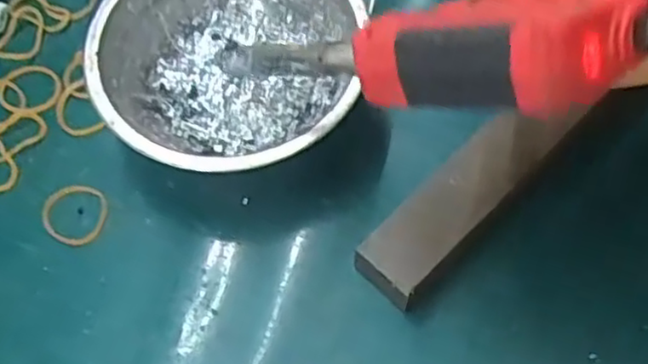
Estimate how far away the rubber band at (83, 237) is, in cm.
31.7
